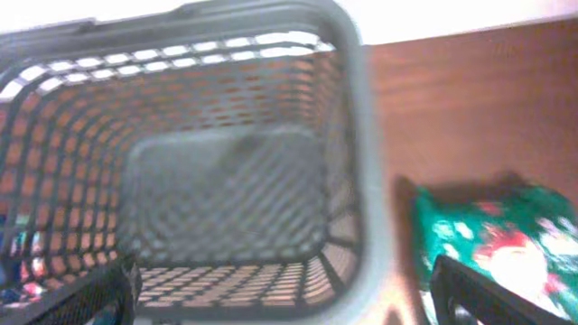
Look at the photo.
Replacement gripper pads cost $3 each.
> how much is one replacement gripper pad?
$3
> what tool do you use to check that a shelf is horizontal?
a spirit level
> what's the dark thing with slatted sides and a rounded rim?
a plastic basket
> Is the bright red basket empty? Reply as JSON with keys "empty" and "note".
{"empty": true, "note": "The basket is dark grey-brown, not bright red."}
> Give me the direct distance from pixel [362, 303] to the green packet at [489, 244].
~27.6 cm
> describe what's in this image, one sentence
A blurry wrist-camera view of an empty dark slatted plastic basket on a brown wooden surface, with a shiny green packet to its right and dark gripper fingertips at the bottom edge.
